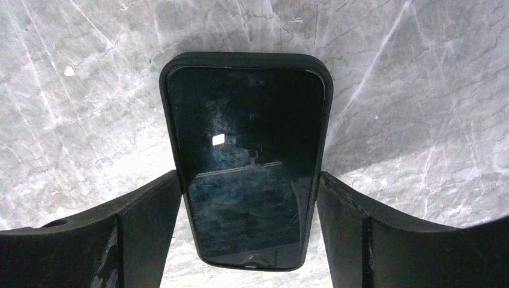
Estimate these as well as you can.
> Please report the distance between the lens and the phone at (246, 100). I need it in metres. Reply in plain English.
The phone at (246, 100) sits 0.115 metres from the camera.
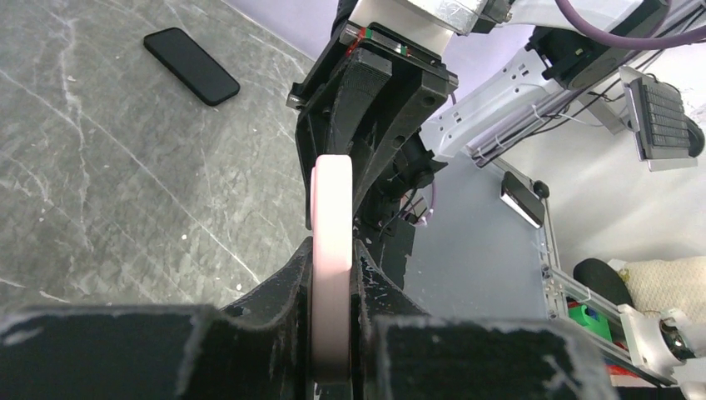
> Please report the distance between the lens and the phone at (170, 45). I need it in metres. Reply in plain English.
The phone at (170, 45) sits 0.579 metres from the camera.
